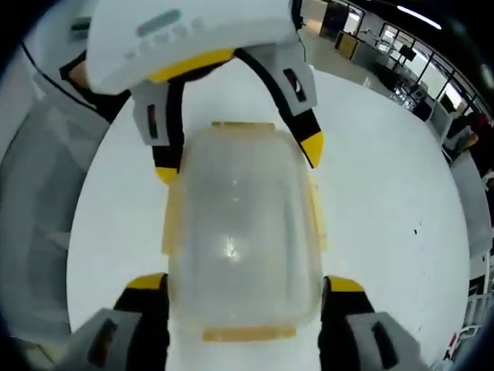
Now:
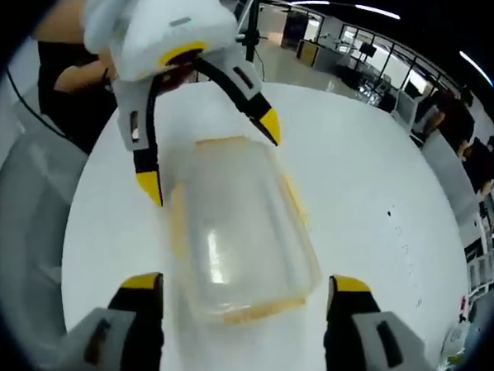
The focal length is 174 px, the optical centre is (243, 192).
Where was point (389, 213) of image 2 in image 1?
[415, 231]
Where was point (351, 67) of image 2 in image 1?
[389, 67]
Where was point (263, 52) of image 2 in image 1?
[303, 38]
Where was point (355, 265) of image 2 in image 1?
[372, 280]
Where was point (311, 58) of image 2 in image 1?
[350, 51]
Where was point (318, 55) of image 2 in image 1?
[357, 49]
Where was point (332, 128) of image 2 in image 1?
[371, 128]
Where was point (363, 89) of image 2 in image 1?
[398, 92]
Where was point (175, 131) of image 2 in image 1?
[206, 106]
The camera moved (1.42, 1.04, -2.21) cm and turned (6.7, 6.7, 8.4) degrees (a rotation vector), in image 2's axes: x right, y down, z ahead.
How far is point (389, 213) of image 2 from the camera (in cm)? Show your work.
Match in image 1: (415, 231)
Lens distortion: too large to triangulate
Estimated depth ≈ 25.4 cm
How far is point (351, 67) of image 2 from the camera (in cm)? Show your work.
Match in image 1: (389, 67)
Lens distortion: too large to triangulate
Estimated depth ≈ 276.6 cm
